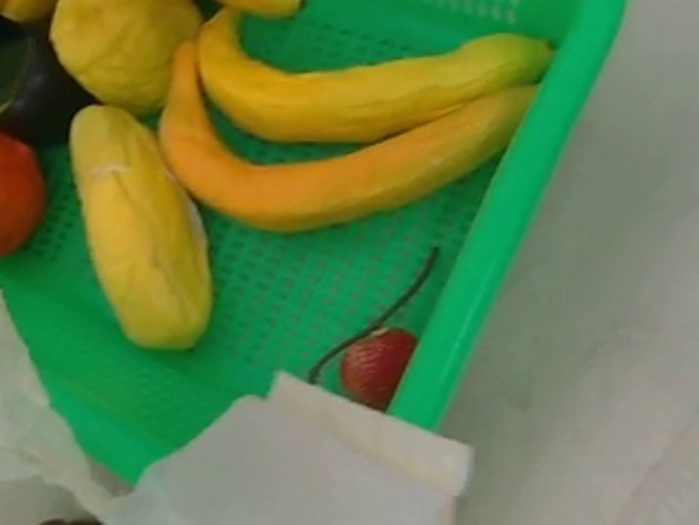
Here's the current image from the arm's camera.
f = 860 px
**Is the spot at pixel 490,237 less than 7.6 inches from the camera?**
no

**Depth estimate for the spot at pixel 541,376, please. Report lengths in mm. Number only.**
348

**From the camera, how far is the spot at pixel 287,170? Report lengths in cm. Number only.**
38.2

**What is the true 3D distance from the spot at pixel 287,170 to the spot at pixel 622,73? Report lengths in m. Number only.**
0.152

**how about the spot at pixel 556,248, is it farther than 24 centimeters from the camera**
yes

